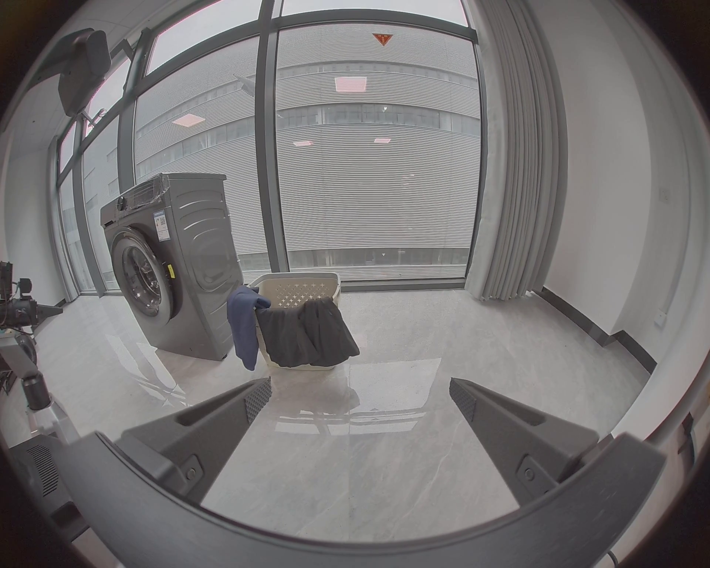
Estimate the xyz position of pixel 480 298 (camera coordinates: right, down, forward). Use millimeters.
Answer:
(876, 104, 1211)

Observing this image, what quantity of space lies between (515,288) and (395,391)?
1184 millimetres

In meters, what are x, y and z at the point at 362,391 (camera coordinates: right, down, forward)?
(0.025, 0.409, 0.672)

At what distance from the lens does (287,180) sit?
1148 millimetres

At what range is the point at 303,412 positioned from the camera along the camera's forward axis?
59.1 cm

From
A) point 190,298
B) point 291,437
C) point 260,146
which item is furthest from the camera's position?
point 260,146

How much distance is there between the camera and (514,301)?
1.204m

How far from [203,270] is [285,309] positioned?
0.436 meters

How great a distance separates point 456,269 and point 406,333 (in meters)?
0.824

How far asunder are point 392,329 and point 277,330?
617 mm

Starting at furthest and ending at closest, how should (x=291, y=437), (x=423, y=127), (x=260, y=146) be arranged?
(x=423, y=127) → (x=260, y=146) → (x=291, y=437)

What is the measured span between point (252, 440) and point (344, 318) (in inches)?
30.24

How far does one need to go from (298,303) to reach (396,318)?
22.07 inches

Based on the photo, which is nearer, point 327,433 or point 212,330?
point 327,433

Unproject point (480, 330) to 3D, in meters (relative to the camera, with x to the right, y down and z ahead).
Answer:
(0.703, 0.260, 0.953)

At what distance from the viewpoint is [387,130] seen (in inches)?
40.55

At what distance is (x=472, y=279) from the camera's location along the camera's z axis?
1.244 m

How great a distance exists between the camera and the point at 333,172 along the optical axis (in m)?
1.142

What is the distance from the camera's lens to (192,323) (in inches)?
26.09

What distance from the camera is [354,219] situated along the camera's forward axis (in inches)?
50.29

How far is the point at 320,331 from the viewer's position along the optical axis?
0.607 m

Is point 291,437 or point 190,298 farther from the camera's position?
point 190,298
